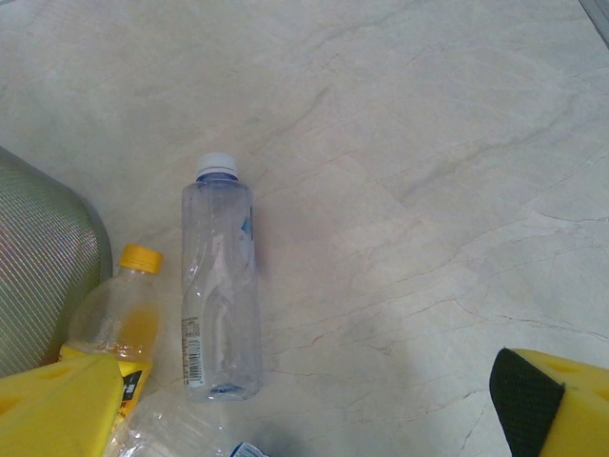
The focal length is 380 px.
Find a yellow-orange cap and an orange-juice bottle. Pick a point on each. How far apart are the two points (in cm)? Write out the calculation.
Yellow-orange cap: pixel (138, 257), depth ≈ 28.0 cm
Orange-juice bottle: pixel (117, 319), depth ≈ 26.3 cm
Difference in the image plane ≈ 4.3 cm
Depth difference = 28.0 - 26.3 = 1.7 cm
Straight-line distance = sqrt(difference in the image plane^2 + depth difference^2) = sqrt(4.3^2 + 1.7^2) = 4.6 cm
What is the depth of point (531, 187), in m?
0.296
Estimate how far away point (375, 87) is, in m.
0.340
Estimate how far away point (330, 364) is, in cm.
28.2
